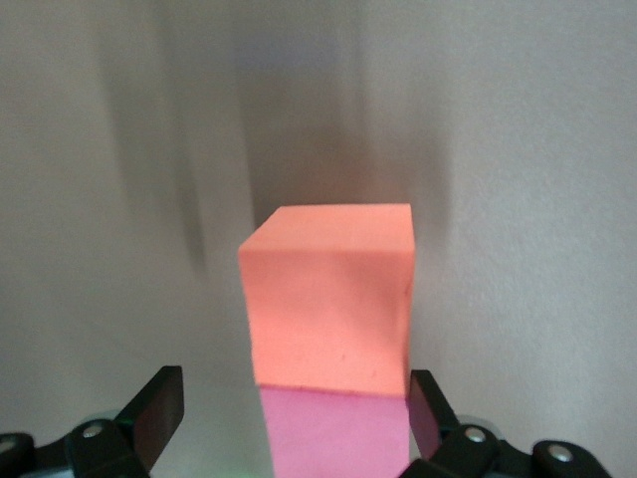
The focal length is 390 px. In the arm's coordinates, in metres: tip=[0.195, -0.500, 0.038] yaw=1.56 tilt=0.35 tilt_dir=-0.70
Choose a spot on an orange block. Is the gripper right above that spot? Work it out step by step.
Orange block: pixel (328, 299)
Spot straight below the gripper: (297, 389)
Gap right in the image: about 0.017 m
Gap up in the image: about 0.053 m
Image right, in the arm's axes = (cos(yaw), sin(yaw)) = (cos(1.56), sin(1.56)) = (0.011, 1.000)
Image up, in the arm's axes = (-sin(yaw), cos(yaw)) = (-1.000, 0.011)
Move = gap right * image right + gap up * image up = 0.017 * (0.011, 1.000) + 0.053 * (-1.000, 0.011) = (-0.053, 0.018) m
Target = tip + move = (0.195, -0.500) + (-0.053, 0.018) = (0.142, -0.482) m
Distance to move = sqrt((-0.053)^2 + 0.018^2) = 0.056 m
Lined up (within 0.02 m)? 0.056 >= 0.02, so no
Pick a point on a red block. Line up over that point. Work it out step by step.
Red block: pixel (332, 439)
Spot straight below the gripper: (297, 389)
Gap right in the image: about 0.018 m
Gap up in the image: about -0.010 m
Image right, in the arm's axes = (cos(yaw), sin(yaw)) = (cos(1.56), sin(1.56)) = (0.011, 1.000)
Image up, in the arm's axes = (-sin(yaw), cos(yaw)) = (-1.000, 0.011)
Move = gap right * image right + gap up * image up = 0.018 * (0.011, 1.000) + (-0.010) * (-1.000, 0.011) = (0.010, 0.018) m
Target = tip + move = (0.195, -0.500) + (0.010, 0.018) = (0.205, -0.482) m
Distance to move = sqrt(0.010^2 + 0.018^2) = 0.021 m
Lined up before the move (within 0.02 m)? 0.021 >= 0.02, so no
